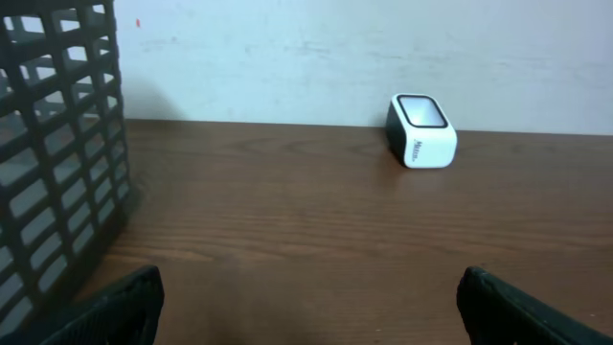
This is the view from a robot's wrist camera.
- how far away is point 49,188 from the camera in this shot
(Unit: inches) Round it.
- 8 inches.
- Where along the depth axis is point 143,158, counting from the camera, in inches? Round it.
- 18 inches.
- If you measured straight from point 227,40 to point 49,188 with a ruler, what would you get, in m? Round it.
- 0.39 metres.
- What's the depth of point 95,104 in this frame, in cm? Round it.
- 24 centimetres.
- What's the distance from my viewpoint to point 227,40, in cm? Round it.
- 51 centimetres.
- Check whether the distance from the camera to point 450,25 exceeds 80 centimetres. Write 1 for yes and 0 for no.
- 0
